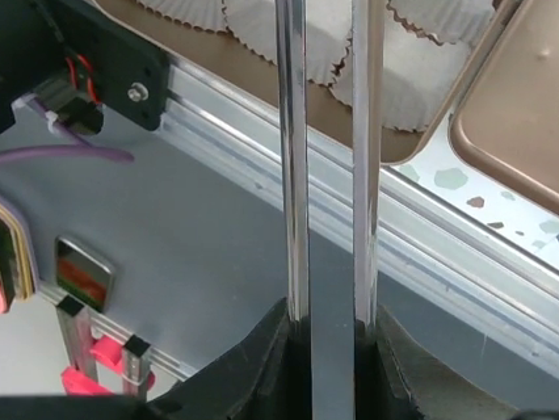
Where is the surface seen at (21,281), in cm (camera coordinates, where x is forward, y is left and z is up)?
(70.8, 33.6, -9.5)

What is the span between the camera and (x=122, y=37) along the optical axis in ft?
1.13

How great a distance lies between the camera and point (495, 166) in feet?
0.91

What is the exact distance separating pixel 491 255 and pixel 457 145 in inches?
3.53

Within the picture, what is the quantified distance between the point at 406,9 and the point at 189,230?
1.006ft

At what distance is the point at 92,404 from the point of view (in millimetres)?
35

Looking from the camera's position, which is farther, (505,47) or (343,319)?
(343,319)

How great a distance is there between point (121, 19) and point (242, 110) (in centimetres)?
9.9

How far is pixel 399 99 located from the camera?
0.25 metres

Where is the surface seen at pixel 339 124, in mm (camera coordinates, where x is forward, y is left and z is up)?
(261, -30, 43)

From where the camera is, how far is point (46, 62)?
0.36 m

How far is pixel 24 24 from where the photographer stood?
0.34m

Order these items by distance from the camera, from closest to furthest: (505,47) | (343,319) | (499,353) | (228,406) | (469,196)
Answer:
(228,406) → (505,47) → (469,196) → (499,353) → (343,319)

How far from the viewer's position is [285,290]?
1.546ft

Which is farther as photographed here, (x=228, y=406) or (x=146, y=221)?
(x=146, y=221)

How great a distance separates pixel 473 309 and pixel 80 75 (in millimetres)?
329

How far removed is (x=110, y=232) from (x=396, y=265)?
32.2 centimetres

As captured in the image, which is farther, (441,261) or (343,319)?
(343,319)

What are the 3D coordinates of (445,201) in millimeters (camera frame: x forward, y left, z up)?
(316, -104, 5)

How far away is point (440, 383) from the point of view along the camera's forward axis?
0.265ft

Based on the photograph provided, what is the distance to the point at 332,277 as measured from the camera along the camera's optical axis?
1.377 feet

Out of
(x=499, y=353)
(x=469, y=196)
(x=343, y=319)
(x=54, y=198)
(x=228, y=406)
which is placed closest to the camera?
(x=228, y=406)

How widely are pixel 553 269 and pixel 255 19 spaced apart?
23.1cm
